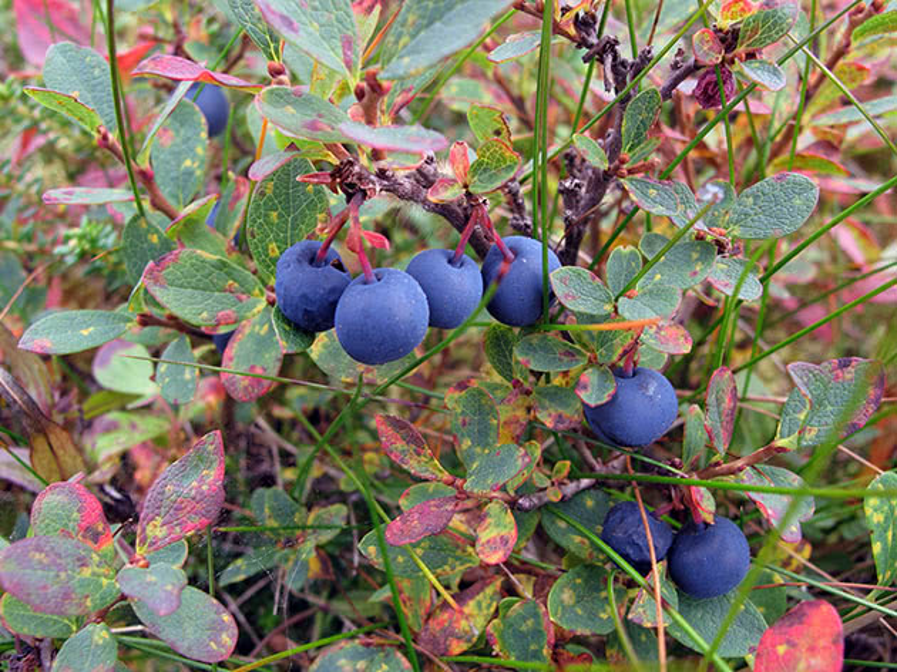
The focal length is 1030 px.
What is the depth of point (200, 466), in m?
0.104
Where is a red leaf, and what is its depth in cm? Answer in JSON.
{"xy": [190, 73], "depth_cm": 9.6}
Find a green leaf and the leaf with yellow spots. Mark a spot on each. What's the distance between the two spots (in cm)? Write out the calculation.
Green leaf: at (204, 288), depth: about 11.0 cm
Leaf with yellow spots: at (184, 496), depth: about 10.4 cm
Gap across the image: about 2.1 cm
Depth gap = 11.0 - 10.4 = 0.6 cm
Distance = sqrt(gap across the image^2 + depth gap^2) = sqrt(2.1^2 + 0.6^2) = 2.2 cm
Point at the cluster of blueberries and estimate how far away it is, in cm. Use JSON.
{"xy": [406, 296], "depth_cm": 9.5}
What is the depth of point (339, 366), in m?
0.118
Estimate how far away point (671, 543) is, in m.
0.108
